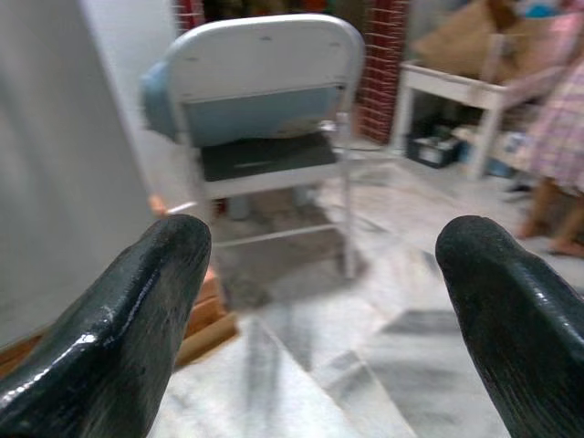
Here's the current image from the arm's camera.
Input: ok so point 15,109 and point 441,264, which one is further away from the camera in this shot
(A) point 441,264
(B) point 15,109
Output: B
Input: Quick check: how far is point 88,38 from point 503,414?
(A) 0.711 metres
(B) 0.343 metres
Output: A
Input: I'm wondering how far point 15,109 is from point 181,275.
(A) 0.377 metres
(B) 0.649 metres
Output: B
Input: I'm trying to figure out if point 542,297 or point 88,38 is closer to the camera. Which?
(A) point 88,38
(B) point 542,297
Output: B
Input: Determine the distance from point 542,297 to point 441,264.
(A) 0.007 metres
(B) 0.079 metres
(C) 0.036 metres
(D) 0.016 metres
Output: C
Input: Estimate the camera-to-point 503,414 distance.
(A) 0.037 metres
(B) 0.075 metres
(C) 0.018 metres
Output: B
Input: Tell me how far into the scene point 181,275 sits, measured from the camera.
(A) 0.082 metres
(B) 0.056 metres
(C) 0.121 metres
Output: A
